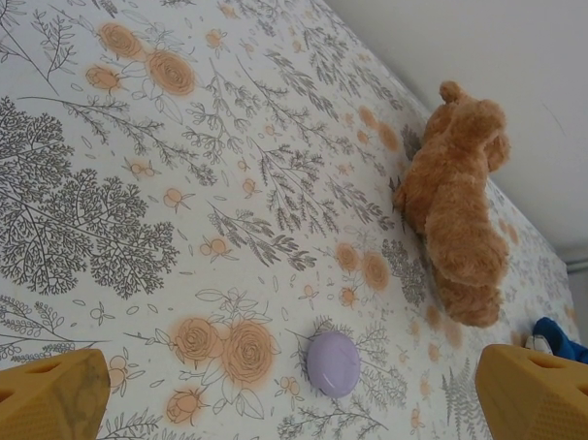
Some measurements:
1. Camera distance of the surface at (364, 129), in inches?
18.2 inches
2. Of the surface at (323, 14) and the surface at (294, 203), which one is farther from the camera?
the surface at (323, 14)
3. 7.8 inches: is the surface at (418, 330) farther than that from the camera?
yep
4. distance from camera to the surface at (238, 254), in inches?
11.3 inches
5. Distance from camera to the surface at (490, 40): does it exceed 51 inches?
nope
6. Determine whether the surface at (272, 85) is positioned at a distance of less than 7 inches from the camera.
nope
